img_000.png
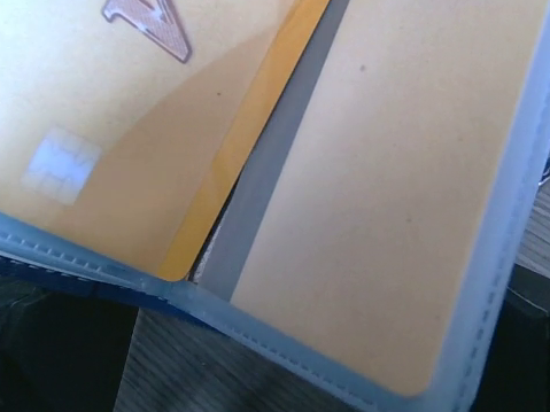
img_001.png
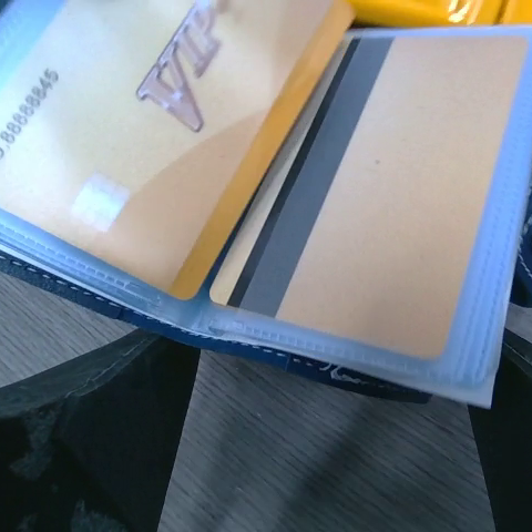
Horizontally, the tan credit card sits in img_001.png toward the left.
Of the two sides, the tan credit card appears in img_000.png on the left.
